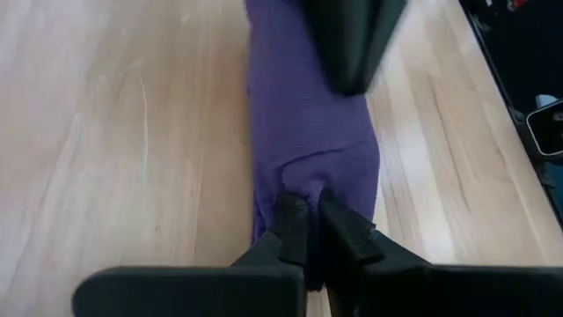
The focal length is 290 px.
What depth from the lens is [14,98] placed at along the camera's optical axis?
0.090 metres

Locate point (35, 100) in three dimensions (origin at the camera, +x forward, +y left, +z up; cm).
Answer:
(9.2, 8.1, 2.0)

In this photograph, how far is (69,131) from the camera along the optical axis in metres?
0.093

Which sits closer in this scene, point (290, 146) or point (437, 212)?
point (290, 146)

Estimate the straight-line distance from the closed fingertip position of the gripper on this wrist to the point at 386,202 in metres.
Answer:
0.058

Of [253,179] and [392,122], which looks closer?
[253,179]

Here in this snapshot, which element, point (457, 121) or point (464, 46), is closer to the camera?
point (457, 121)

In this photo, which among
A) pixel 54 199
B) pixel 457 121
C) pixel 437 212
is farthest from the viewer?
pixel 457 121

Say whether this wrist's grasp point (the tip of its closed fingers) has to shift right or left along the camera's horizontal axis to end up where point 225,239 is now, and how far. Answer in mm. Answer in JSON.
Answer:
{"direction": "left", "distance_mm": 31}

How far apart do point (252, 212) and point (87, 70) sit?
80 mm

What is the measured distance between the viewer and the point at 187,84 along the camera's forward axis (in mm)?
120

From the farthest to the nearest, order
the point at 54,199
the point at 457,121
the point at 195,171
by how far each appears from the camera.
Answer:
the point at 457,121
the point at 195,171
the point at 54,199

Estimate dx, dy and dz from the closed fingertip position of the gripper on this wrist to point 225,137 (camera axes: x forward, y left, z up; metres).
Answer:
(0.010, 0.034, 0.029)

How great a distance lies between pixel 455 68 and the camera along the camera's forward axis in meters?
0.248

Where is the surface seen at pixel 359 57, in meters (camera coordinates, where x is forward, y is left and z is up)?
(0.097, -0.026, 0.035)

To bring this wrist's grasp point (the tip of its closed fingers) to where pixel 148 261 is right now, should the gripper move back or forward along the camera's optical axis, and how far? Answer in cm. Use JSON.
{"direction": "back", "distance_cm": 2.0}

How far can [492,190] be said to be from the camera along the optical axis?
0.200m

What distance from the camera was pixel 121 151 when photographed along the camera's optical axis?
99 mm

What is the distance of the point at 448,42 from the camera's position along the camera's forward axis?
26.1 cm

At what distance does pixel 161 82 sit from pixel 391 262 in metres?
0.106

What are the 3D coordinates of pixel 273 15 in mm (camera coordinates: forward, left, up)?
(108, 4, 55)

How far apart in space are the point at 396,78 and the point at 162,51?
15.1 centimetres

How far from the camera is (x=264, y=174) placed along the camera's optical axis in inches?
4.30

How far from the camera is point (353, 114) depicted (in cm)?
10.7

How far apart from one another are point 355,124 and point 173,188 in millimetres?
71

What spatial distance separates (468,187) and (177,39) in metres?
0.195
